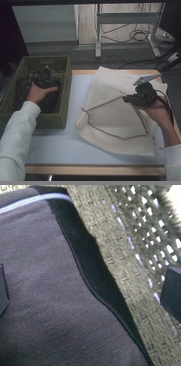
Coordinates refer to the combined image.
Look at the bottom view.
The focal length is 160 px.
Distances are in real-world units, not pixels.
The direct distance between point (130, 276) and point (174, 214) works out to 71mm.
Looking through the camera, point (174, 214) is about 122mm away.
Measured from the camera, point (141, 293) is 172mm away.
